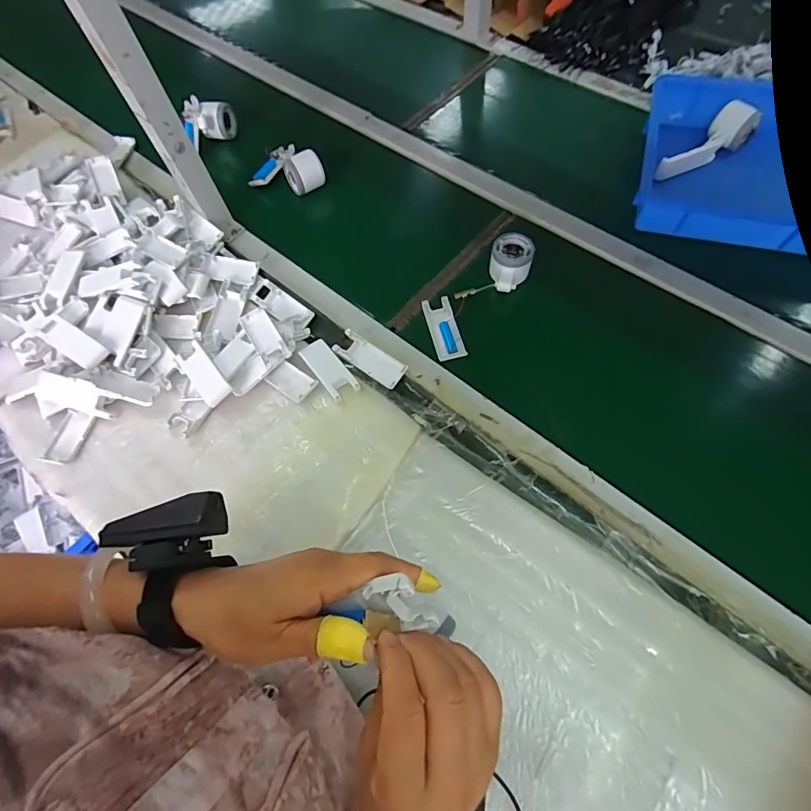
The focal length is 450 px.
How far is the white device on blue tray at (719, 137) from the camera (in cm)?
72.5
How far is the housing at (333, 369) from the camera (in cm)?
60.3
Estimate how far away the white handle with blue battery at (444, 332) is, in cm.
63.1
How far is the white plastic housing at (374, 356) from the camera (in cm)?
61.7
